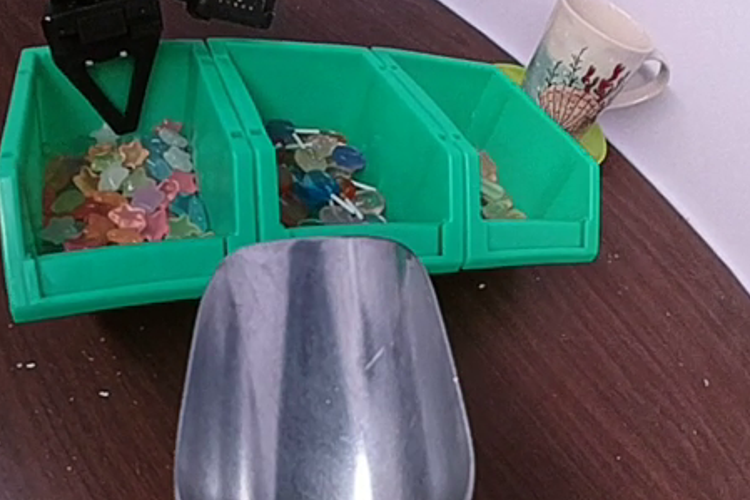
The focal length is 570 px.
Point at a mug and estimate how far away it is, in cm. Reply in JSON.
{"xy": [593, 45], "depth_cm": 38.0}
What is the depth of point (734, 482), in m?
0.362
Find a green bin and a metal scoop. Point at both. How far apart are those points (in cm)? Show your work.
Green bin: at (50, 121), depth ≈ 32.7 cm
Metal scoop: at (326, 445), depth ≈ 12.2 cm
Difference across the image ≈ 23.8 cm
Depth difference = 32.7 - 12.2 = 20.5 cm
Straight-line distance = sqrt(difference across the image^2 + depth difference^2) = sqrt(23.8^2 + 20.5^2) = 31.4 cm
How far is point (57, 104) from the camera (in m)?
0.323
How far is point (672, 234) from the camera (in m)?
0.483
